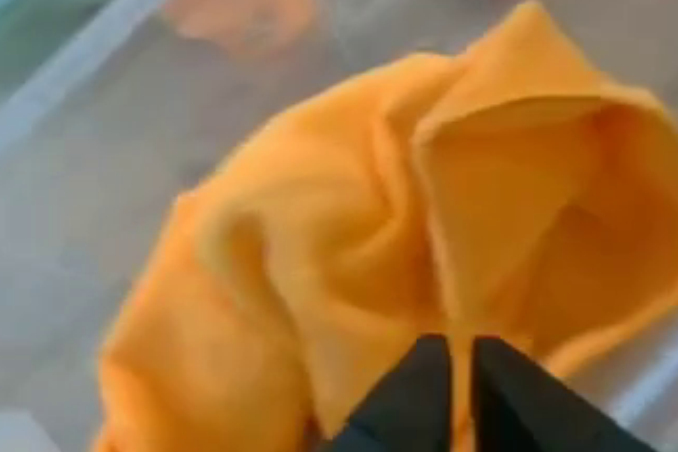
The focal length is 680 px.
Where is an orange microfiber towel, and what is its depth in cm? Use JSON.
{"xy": [476, 195], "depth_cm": 17.9}
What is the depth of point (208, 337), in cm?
22.3
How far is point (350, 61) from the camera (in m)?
0.301
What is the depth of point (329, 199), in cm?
19.9
